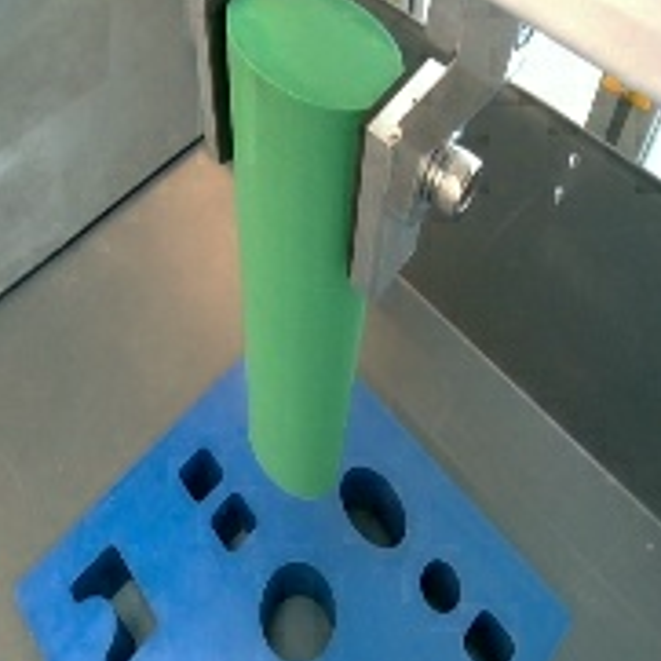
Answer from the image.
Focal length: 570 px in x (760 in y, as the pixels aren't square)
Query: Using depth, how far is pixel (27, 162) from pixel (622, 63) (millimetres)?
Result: 521
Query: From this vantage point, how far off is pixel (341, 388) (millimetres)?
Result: 179
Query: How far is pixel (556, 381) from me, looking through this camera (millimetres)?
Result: 429
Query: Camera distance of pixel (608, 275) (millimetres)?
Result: 379
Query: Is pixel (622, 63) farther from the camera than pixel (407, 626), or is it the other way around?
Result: pixel (407, 626)
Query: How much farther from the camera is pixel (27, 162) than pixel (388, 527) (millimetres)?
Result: 97
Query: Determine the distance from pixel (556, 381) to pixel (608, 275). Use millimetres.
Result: 75
